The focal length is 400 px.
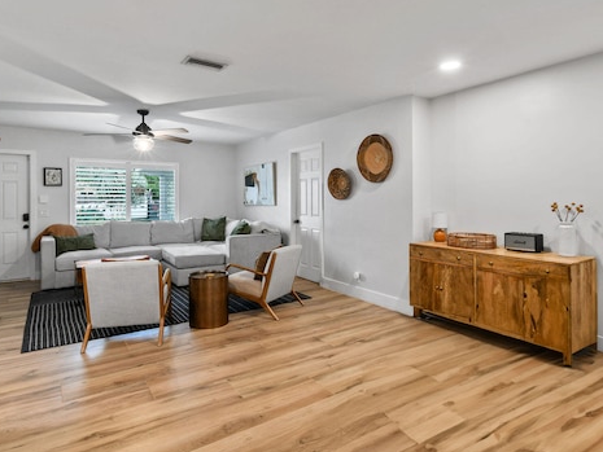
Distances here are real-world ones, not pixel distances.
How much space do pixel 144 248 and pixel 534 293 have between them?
5212 mm

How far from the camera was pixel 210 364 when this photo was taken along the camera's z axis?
3.09 m

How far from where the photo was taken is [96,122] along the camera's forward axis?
18.2ft

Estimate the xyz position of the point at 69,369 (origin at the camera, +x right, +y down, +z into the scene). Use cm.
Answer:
(-173, 106, 297)

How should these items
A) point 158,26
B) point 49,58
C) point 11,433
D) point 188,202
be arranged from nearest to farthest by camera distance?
point 11,433 < point 158,26 < point 49,58 < point 188,202

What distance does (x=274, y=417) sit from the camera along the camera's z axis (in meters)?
2.39

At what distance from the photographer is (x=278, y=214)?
6.60 m

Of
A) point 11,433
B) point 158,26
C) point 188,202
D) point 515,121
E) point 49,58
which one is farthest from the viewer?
point 188,202

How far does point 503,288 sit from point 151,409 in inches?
113

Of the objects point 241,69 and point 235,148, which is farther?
point 235,148

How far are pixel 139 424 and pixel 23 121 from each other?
502 cm

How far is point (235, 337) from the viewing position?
12.1 feet

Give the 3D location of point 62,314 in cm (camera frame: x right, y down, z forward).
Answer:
(-258, 95, 428)

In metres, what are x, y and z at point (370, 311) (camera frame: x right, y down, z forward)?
(0.77, 0.95, 4.55)

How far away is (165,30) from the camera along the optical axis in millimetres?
2649

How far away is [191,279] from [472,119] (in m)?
3.29

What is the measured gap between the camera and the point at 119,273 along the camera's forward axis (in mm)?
3309

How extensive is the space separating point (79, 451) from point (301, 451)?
44.5 inches

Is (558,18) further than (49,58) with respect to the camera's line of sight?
No

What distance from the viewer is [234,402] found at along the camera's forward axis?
8.39 ft

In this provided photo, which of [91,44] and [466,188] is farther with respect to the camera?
[466,188]

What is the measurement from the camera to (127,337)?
364cm

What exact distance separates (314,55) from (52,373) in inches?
123
